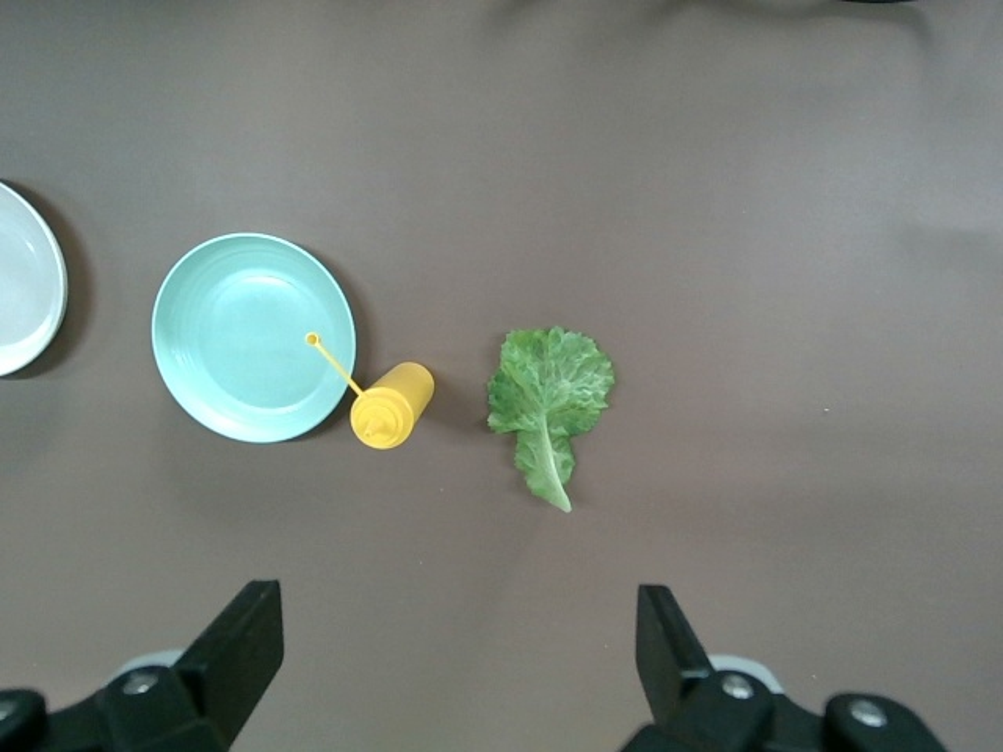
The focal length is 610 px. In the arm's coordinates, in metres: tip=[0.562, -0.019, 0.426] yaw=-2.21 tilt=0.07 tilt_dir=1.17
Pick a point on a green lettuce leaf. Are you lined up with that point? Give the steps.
Green lettuce leaf: pixel (549, 390)
Spot straight below the gripper: (518, 384)
Offset right in the image ≈ 0.028 m
Offset up in the image ≈ -0.006 m
Image right, in the arm's axes = (cos(yaw), sin(yaw)) = (cos(-2.21), sin(-2.21)) = (-0.597, -0.803)
Image up, in the arm's axes = (-sin(yaw), cos(yaw)) = (0.803, -0.597)
Move = offset right · image right + offset up · image up = 0.028 · (-0.597, -0.803) + (-0.006) · (0.803, -0.597) = (-0.022, -0.019) m
Goal = tip + move = (0.562, -0.019) + (-0.022, -0.019) = (0.540, -0.038) m
Length of the move = √((-0.022)² + (-0.019)²) = 0.029 m
Lined up (within 0.02 m)? 0.029 ≥ 0.02, so no
